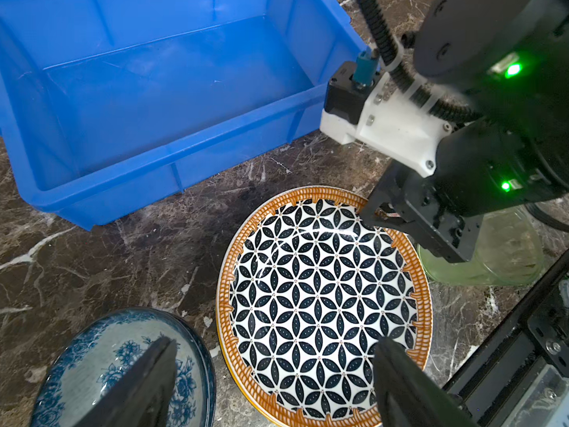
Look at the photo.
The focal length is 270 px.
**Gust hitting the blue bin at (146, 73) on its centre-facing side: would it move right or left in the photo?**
left

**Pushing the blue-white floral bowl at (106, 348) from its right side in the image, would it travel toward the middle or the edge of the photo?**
the edge

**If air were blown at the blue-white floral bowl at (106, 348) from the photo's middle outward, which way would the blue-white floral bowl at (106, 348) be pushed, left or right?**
left

